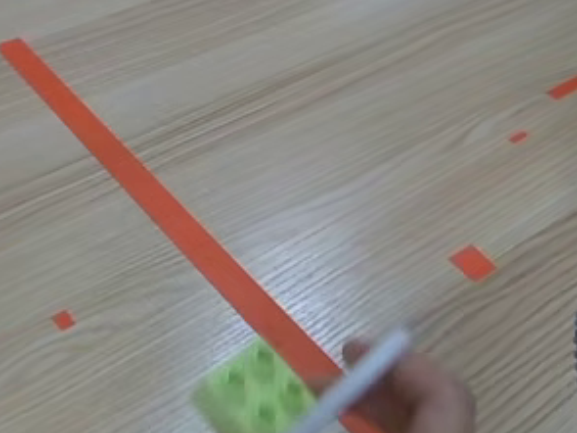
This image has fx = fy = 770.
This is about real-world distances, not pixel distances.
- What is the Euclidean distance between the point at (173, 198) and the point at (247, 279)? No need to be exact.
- Approximately 3 inches.
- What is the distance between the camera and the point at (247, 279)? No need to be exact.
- Approximately 16 inches.
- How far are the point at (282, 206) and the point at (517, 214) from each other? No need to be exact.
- Approximately 5 inches.
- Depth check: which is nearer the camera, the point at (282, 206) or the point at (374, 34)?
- The point at (282, 206).
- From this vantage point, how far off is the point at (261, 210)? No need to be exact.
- Approximately 17 inches.
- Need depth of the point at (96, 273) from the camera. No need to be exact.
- Approximately 15 inches.
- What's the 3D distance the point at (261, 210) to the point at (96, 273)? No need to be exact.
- Approximately 4 inches.
